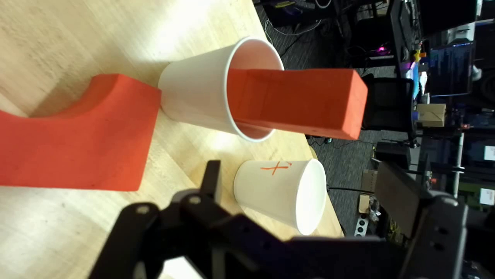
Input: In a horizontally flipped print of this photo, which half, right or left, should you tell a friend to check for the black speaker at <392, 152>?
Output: Left
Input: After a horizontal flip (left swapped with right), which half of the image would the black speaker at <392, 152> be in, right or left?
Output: Left
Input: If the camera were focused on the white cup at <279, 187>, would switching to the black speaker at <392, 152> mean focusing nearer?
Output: No
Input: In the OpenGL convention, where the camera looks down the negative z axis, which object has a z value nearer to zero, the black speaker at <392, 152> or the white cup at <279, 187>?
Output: The white cup
